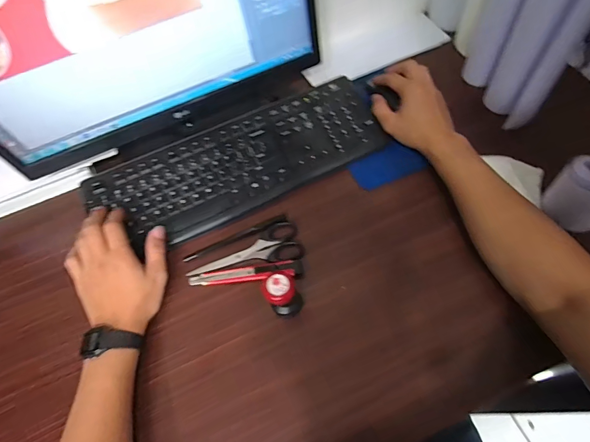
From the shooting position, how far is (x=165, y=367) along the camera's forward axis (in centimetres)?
43.3

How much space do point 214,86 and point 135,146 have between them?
0.190 meters

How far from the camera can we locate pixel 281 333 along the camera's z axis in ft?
1.533

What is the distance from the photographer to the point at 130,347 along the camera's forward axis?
1.379 ft

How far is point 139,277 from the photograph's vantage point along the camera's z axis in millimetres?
446

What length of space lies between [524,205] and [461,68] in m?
0.315

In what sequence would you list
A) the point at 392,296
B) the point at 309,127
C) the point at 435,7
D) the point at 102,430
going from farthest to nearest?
the point at 435,7 > the point at 309,127 > the point at 392,296 > the point at 102,430

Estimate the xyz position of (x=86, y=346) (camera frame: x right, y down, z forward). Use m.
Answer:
(-0.232, 0.140, 0.413)

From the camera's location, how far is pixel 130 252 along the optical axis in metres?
0.455

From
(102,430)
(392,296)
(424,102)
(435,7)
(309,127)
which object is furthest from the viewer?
(435,7)

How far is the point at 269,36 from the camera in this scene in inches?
18.93

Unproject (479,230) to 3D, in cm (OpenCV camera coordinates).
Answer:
(22.1, 1.1, 42.8)

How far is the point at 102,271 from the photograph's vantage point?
0.441 metres

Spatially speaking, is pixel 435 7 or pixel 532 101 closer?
pixel 532 101

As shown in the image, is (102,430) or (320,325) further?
(320,325)

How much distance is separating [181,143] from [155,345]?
296 millimetres

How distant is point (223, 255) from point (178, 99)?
0.741 feet

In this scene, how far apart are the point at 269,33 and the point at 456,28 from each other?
1.186 ft

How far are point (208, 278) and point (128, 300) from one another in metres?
0.097

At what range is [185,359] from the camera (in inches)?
17.34

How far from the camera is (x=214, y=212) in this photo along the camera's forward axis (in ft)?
1.691

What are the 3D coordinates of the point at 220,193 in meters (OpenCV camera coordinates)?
(-0.107, -0.039, 0.522)

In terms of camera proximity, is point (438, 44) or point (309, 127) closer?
point (309, 127)
